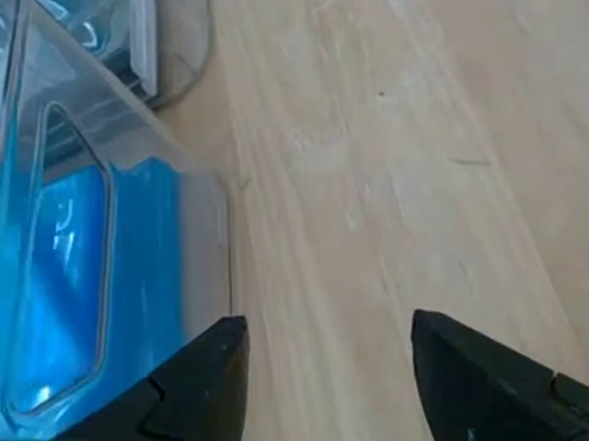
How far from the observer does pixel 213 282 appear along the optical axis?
0.202 m

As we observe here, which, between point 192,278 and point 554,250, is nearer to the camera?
point 554,250

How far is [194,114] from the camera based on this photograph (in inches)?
9.53

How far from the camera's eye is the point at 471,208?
16.6 cm

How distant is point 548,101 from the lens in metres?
0.167

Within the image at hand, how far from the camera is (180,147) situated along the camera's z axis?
0.770 feet

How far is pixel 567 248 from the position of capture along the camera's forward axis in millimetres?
149

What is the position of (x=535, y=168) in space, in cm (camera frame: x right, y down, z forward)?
(7.4, -1.6, 16.2)

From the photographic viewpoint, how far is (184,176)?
0.750 ft

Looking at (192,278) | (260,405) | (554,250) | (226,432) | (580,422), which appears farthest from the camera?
(192,278)

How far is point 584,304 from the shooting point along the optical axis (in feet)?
0.467

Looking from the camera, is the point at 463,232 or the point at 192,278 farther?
the point at 192,278

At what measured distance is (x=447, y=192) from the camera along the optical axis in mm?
172

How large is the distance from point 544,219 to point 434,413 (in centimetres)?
8.5

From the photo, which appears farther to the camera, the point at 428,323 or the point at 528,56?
the point at 528,56

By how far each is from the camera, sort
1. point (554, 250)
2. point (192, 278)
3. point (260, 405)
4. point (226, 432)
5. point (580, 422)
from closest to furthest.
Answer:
1. point (580, 422)
2. point (226, 432)
3. point (554, 250)
4. point (260, 405)
5. point (192, 278)

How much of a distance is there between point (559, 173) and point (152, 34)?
20.5 cm

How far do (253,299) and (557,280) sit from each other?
0.331ft

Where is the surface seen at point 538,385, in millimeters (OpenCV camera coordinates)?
(34, 23, 72)

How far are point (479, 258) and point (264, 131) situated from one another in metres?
0.103

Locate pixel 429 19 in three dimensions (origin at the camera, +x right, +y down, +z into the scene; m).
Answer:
(0.051, -0.076, 0.199)

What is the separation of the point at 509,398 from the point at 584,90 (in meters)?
0.128

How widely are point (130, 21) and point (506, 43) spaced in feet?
0.614
